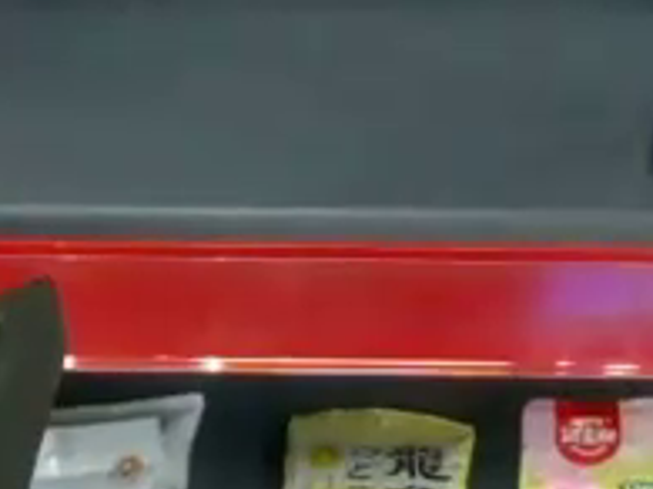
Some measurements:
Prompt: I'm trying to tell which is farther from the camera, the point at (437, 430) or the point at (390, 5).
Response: The point at (437, 430).

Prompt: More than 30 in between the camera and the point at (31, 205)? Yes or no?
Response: No.

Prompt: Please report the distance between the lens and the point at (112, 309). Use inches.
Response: 12.5 in.

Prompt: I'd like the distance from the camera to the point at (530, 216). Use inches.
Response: 12.2 in.

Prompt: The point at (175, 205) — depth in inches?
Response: 12.7 in.

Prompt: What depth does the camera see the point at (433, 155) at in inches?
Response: 13.3 in.

